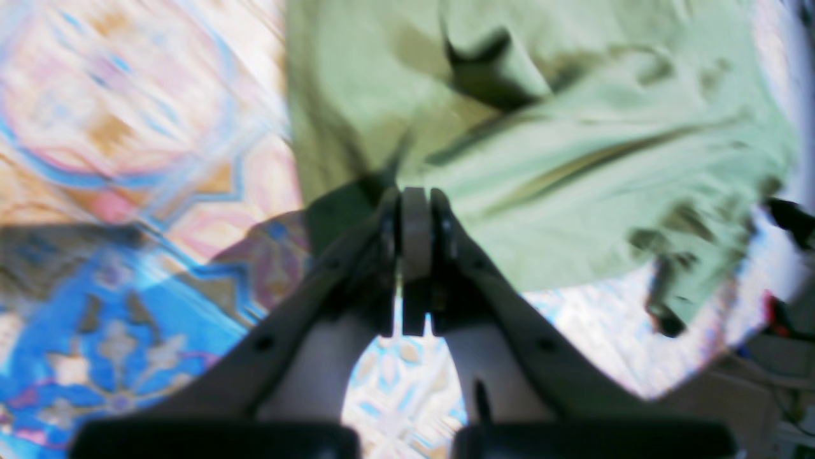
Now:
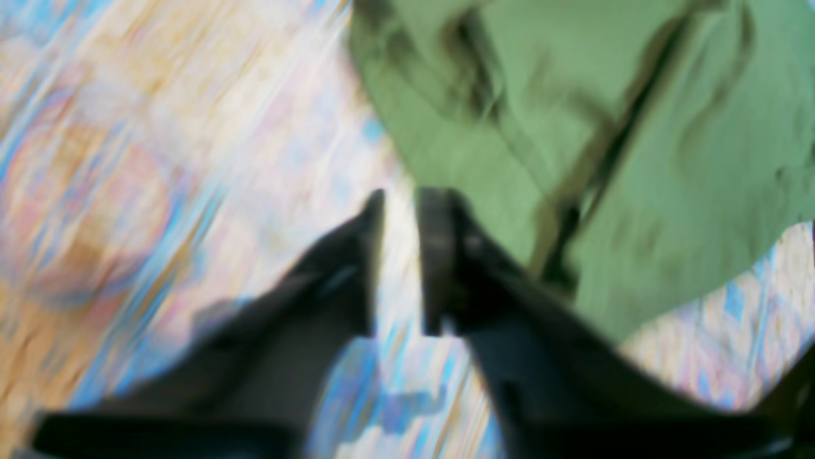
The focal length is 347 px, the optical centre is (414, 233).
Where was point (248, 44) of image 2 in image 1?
out of view
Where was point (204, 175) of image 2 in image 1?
[247, 117]
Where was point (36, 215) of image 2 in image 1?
[26, 107]
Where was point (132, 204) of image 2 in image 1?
[156, 126]
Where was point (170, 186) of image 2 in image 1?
[206, 118]
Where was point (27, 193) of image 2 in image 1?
[19, 76]
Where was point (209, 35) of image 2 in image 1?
out of view
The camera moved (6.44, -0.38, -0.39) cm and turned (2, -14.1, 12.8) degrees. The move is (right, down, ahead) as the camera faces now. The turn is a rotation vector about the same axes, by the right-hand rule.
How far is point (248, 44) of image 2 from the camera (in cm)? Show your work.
Same point in image 1: out of view, so can't triangulate
Estimated depth ≈ 19.1 cm
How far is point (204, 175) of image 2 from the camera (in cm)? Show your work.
Same point in image 1: (247, 117)
Lens distortion: small
Corrected for the turn = (247, 117) rotated by (-2, 14.1, -12.8) degrees = (326, 167)
Disparity in x = 326 - 204 = 122 px
Pixels from centre = 326 - 414 = -88 px
Depth = (focal length · move right - pixels from centre · move ahead) / disparity = (347 · 6.44 - (-88) · (-0.39)) / 122 = (2234.68 - 34.32) / 122 = 2200.36 / 122 = 18.0 cm
